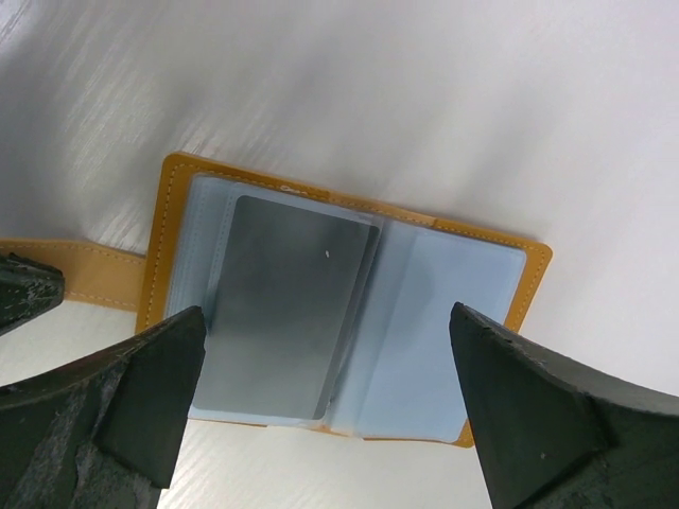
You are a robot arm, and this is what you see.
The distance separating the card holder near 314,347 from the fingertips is 0.9 inches.
